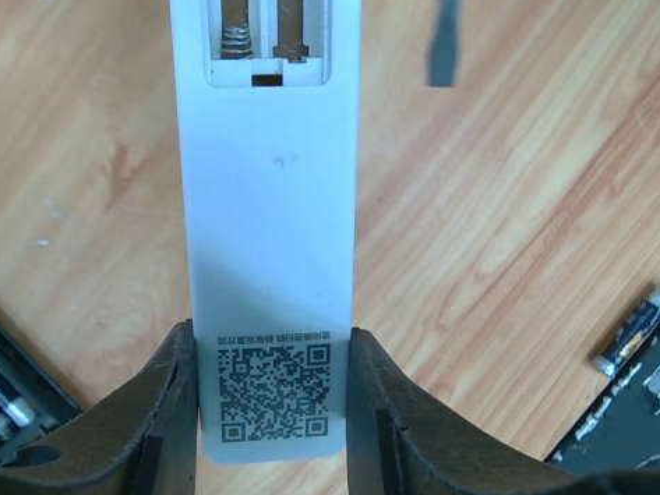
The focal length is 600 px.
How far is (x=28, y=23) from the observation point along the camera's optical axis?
0.191 m

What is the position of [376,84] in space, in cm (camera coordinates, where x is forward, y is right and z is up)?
(21.7, 1.6, 5.8)

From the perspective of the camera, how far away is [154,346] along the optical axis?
215 millimetres

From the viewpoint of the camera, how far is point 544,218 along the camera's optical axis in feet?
0.779

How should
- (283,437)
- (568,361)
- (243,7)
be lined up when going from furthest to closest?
(568,361) → (283,437) → (243,7)

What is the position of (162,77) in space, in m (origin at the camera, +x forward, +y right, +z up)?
(0.202, -0.057, 0.058)

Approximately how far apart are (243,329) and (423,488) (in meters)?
0.068

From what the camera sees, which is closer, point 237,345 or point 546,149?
point 237,345

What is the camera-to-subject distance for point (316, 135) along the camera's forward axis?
0.117 meters

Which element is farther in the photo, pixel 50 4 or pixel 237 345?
pixel 50 4

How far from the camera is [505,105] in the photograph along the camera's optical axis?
228 mm

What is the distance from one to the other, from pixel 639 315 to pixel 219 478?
176 mm

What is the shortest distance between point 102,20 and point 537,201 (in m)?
0.169

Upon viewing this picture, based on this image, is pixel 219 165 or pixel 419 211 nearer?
pixel 219 165

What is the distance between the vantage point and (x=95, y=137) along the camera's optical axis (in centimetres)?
20.1

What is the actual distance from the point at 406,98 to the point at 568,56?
63 mm

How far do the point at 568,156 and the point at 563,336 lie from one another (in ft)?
0.232

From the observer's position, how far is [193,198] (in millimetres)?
117

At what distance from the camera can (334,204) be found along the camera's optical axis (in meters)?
0.122

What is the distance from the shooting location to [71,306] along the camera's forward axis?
20.7 cm

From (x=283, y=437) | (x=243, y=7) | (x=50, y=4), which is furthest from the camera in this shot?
(x=50, y=4)

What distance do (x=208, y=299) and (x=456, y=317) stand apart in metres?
0.135

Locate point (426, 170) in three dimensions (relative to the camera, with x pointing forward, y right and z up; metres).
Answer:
(0.225, 0.035, 0.028)
